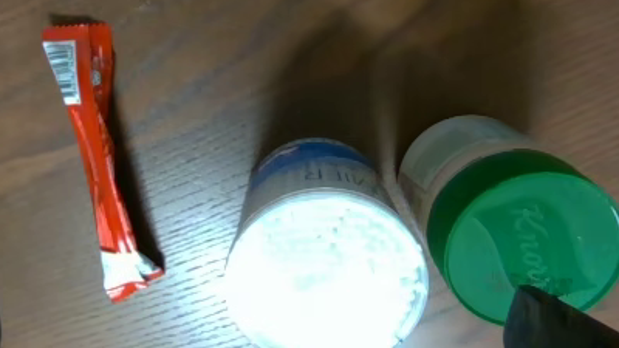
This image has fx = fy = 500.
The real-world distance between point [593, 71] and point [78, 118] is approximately 10.1 inches.
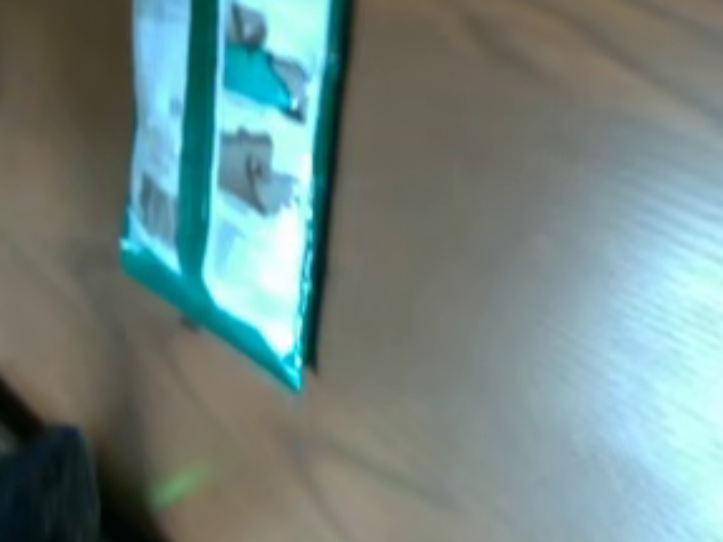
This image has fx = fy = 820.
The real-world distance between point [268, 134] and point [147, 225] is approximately 4.5 inches.
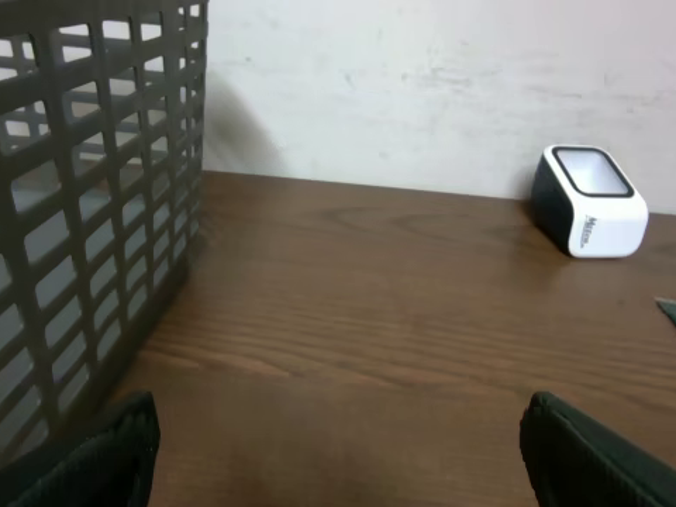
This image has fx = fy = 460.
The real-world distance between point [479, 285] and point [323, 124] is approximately 11.5 inches.
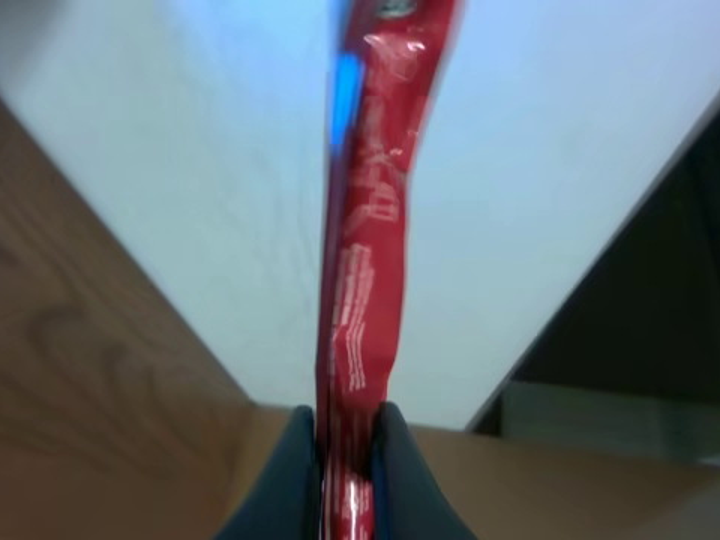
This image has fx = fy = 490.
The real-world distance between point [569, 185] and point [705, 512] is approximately 26.8 inches.
